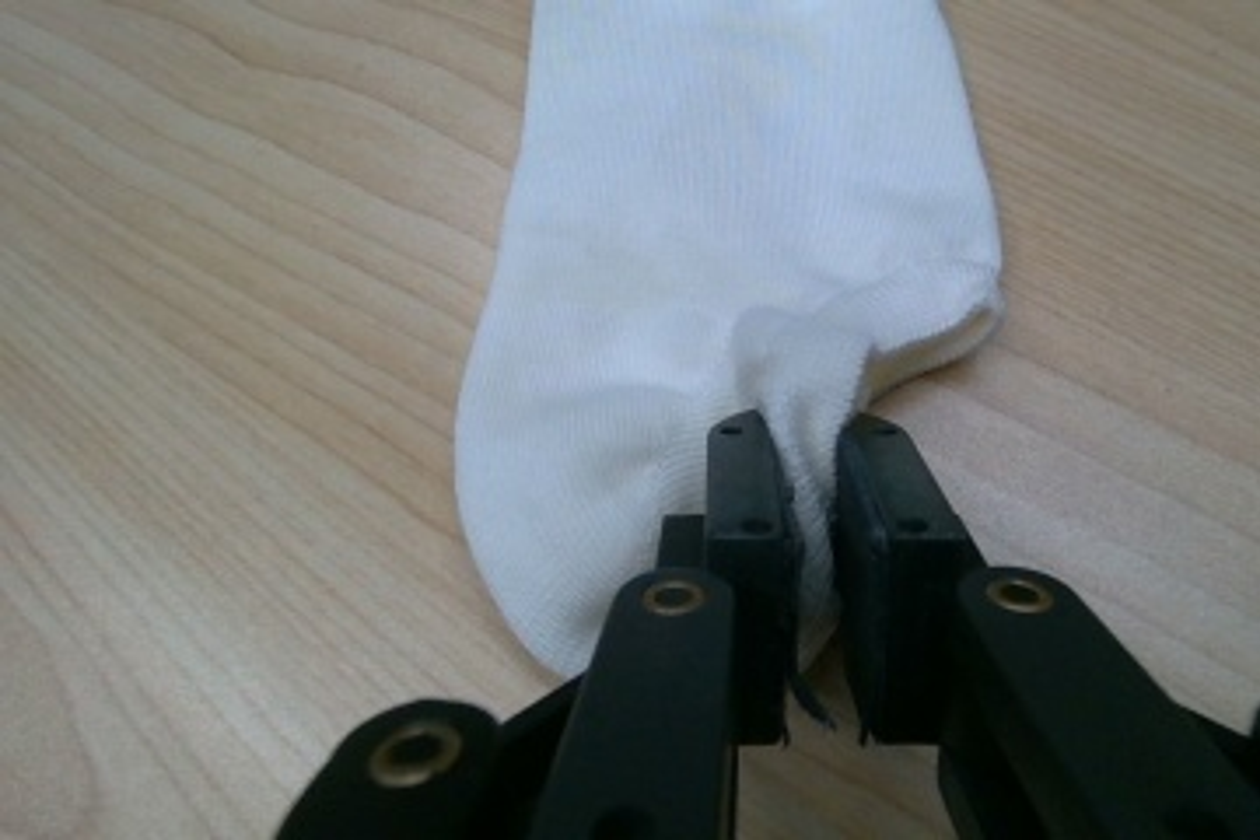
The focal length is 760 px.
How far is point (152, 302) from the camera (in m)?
0.138
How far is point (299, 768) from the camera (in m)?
0.104
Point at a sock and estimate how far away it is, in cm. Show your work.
Position in the image: (750, 264)
Edge pixels: (477, 337), (981, 337)
Size in the image = 981 - 477 = 504 px
Physical size ≈ 7.8 cm
Depth = focal length × physical size / size in the image = 760 × 7.8 / 504 = 11.8 cm
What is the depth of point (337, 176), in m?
0.150
